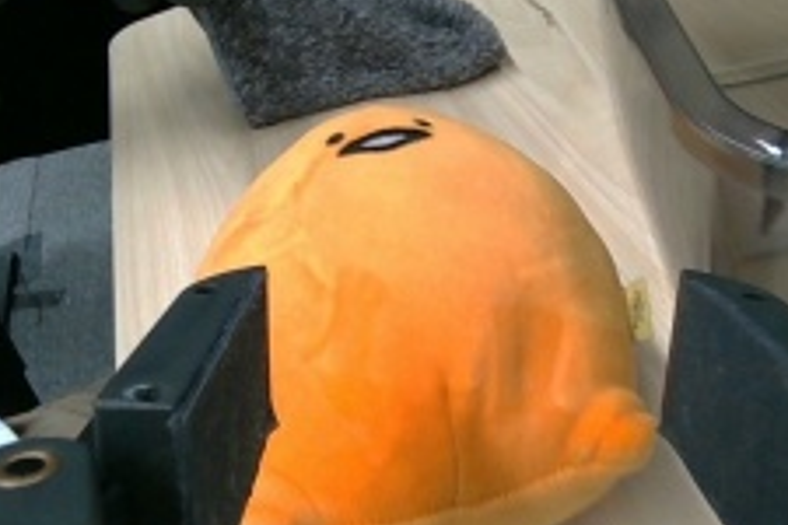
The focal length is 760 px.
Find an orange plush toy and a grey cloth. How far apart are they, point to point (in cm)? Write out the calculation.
Orange plush toy: at (464, 425), depth ≈ 17.1 cm
Grey cloth: at (341, 36), depth ≈ 39.9 cm
Offset in the image plane ≈ 16.2 cm
Depth offset = 39.9 - 17.1 = 22.8 cm
Straight-line distance = √(offset in the image plane² + depth offset²) = √(16.2² + 22.8²) = 28.0 cm
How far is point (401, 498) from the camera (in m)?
0.171
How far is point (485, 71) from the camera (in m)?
0.411
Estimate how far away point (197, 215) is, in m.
0.384
